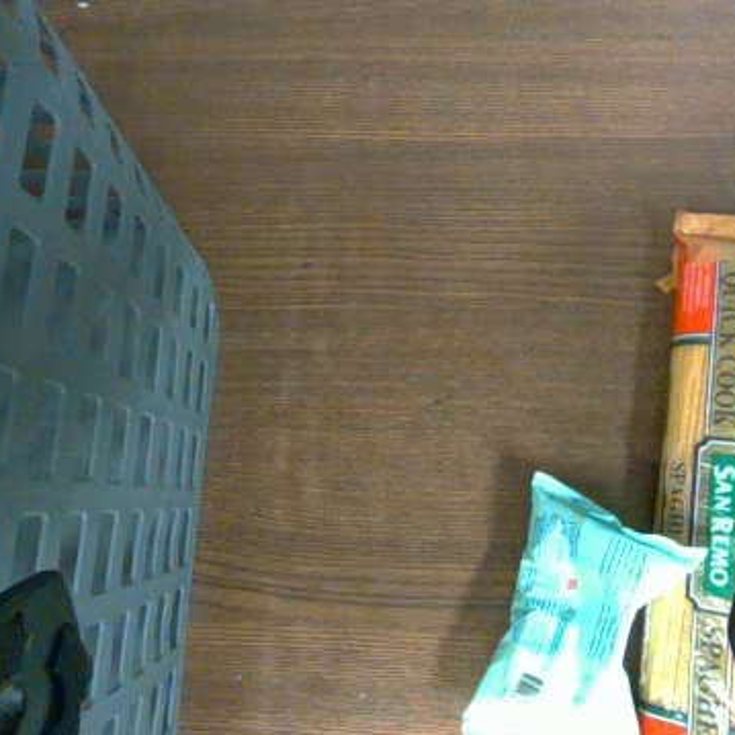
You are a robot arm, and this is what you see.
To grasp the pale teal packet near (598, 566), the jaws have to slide right.
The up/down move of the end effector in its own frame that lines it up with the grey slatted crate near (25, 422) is 2.1 centimetres down.
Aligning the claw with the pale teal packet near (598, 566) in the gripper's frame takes 8.9 centimetres right and 14.5 centimetres down.
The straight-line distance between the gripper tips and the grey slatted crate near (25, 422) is 13.6 centimetres.
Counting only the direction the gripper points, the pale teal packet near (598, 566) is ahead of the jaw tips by 16.6 centimetres.
